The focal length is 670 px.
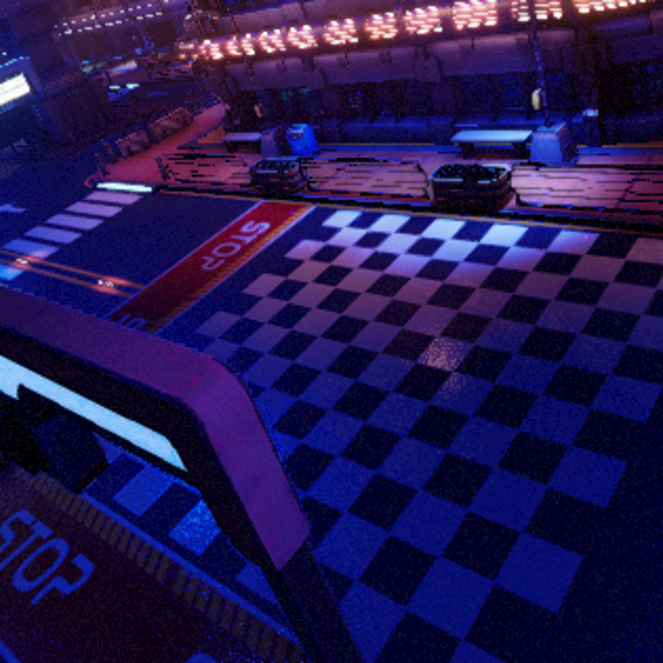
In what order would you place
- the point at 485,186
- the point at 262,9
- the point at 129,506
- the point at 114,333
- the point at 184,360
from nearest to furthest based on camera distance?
the point at 184,360 → the point at 114,333 → the point at 129,506 → the point at 485,186 → the point at 262,9

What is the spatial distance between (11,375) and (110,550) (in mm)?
9270

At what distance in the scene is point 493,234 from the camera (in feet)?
56.7

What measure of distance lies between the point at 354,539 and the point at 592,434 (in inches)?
168

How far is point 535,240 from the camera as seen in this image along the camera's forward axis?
649 inches

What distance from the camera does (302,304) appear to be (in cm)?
1732

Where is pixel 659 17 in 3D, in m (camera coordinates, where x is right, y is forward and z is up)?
(8.44, 16.40, 8.08)

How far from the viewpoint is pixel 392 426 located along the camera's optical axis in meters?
13.0

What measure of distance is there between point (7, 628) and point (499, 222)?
1388 centimetres

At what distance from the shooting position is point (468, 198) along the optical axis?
18.2 metres

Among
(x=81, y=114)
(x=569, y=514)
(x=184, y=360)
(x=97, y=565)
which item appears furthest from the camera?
(x=81, y=114)

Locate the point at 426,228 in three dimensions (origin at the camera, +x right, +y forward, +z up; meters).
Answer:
(2.65, 18.58, 2.96)

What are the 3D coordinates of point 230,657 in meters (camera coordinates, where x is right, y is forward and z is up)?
(-1.44, 10.30, -4.58)

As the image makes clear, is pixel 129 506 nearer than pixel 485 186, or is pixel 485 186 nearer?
pixel 129 506

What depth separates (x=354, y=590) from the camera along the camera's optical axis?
10.5 meters

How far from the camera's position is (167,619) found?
11117 mm

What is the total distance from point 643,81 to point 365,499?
46.8ft

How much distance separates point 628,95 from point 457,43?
5243 millimetres

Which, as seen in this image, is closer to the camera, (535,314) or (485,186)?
(535,314)

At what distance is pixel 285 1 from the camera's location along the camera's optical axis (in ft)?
76.5

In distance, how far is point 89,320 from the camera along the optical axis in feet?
11.0

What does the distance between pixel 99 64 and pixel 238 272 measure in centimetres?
5291

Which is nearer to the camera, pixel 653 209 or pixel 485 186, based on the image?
pixel 653 209
